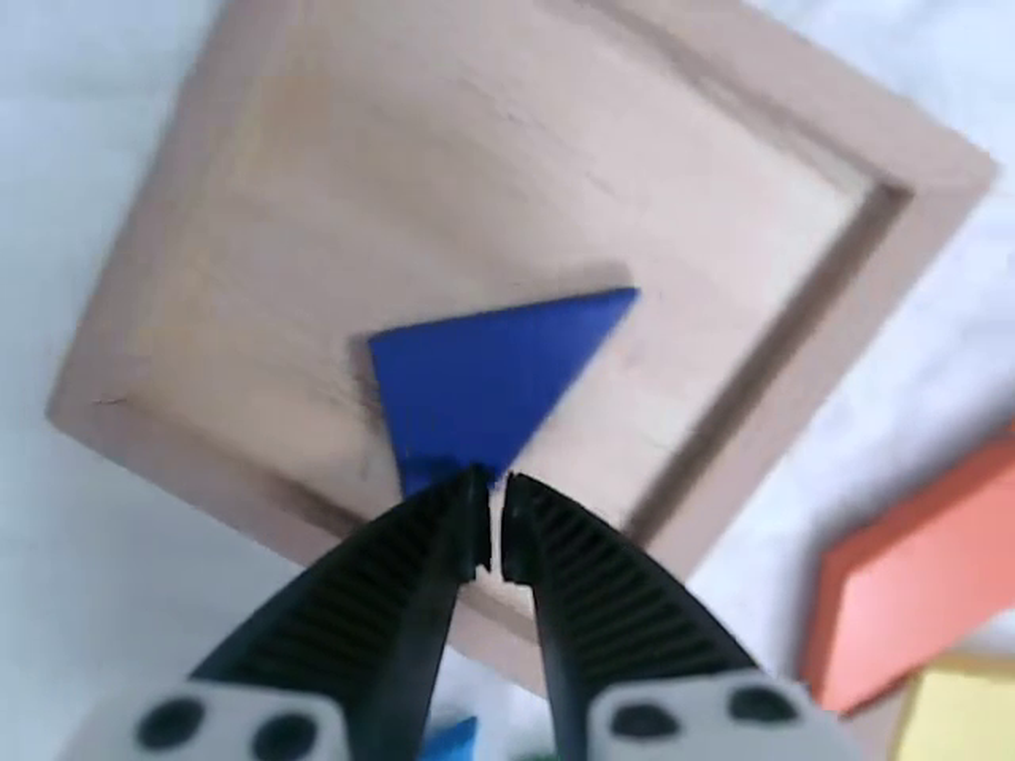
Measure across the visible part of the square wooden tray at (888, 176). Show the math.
Real size ~ 12.1 cm
Edges: (183, 93), (794, 437)
Size in pixels = sqrt((794 - 183)**2 + (437 - 93)**2) = 701 px
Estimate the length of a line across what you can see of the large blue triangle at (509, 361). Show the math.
Real size ~ 2.5 cm
Edges: (500, 309), (524, 445)
Size in pixels = sqrt((524 - 500)**2 + (445 - 309)**2) = 138 px
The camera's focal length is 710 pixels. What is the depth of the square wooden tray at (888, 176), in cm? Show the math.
Depth = focal length * real size / size in pixels = 710 * 12.1 / 701 = 12.3 cm
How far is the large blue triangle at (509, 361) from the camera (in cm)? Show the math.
Depth = focal length * real size / size in pixels = 710 * 2.5 / 138 = 12.9 cm
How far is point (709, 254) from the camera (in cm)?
12.2
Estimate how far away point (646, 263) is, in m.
0.123
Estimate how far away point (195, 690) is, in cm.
7.5
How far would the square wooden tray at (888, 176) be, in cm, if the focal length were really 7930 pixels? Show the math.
Depth = focal length * real size / size in pixels = 7930 * 12.1 / 701 = 136.9 cm
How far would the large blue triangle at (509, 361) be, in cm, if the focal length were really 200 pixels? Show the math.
Depth = focal length * real size / size in pixels = 200 * 2.5 / 138 = 3.6 cm
